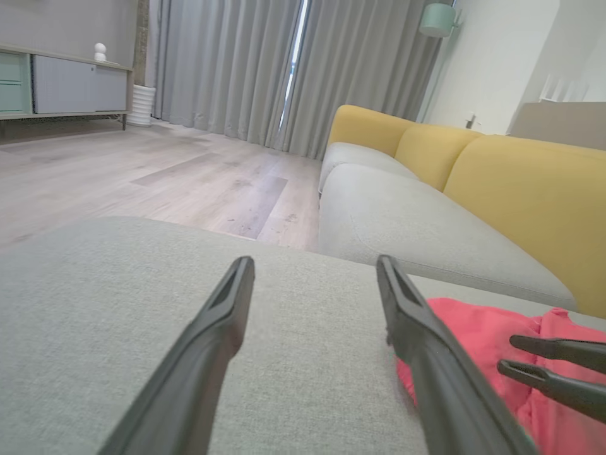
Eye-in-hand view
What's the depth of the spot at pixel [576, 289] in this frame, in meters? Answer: Somewhere near 0.716 m.
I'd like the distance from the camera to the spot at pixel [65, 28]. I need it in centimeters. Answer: Somewhere near 219.7 cm.
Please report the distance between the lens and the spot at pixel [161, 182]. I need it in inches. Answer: About 66.9 in from the camera.
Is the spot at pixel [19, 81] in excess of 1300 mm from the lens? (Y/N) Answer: Y
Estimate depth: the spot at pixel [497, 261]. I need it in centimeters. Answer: That's 68.2 cm.
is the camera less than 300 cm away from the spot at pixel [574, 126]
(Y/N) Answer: Y
